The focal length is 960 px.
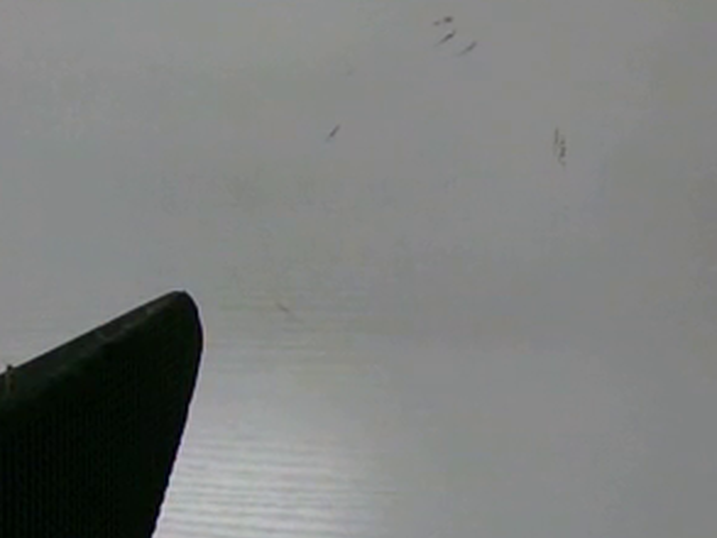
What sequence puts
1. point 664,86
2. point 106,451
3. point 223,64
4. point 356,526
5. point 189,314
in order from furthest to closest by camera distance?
point 223,64
point 664,86
point 356,526
point 189,314
point 106,451

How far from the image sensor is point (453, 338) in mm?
458

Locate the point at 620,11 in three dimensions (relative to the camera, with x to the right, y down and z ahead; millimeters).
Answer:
(140, -139, 496)

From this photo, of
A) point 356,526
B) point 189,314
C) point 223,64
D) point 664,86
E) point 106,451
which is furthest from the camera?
point 223,64

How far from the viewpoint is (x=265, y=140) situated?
0.508m

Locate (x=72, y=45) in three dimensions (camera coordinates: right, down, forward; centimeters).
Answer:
(-15.5, -12.3, 54.7)

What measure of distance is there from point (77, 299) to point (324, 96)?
15.8cm

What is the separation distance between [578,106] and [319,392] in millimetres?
193

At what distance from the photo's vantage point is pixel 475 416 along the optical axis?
44.5 centimetres

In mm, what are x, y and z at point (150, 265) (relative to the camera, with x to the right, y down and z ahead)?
(-100, -3, 497)

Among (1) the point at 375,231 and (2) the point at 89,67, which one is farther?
(2) the point at 89,67

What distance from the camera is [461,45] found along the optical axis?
1.661 ft

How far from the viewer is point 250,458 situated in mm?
458

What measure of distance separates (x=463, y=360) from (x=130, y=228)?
7.16 inches

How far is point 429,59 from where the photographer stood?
1.662ft

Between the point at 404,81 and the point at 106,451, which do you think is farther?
the point at 404,81

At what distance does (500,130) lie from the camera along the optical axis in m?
0.486

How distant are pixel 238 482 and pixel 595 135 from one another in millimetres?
239

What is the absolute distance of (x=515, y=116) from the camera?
48.8 cm

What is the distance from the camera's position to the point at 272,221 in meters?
0.493

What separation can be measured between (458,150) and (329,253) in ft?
0.273

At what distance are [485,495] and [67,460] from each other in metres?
0.341

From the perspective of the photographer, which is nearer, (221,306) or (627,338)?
(627,338)
